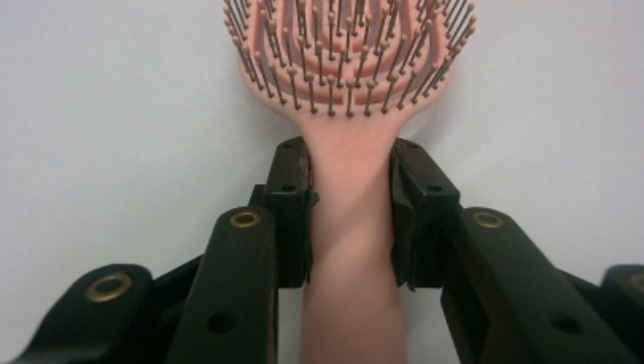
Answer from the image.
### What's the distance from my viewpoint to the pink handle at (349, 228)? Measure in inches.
Depth: 3.7 inches.

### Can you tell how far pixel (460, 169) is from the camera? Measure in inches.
Around 5.5 inches.

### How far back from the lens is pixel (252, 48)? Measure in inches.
4.1 inches, roughly.

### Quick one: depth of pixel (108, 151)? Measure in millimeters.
Estimated at 138 millimeters.

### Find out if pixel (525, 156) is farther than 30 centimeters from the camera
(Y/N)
N

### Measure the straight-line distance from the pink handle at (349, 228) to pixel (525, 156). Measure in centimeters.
About 9.0 centimeters.

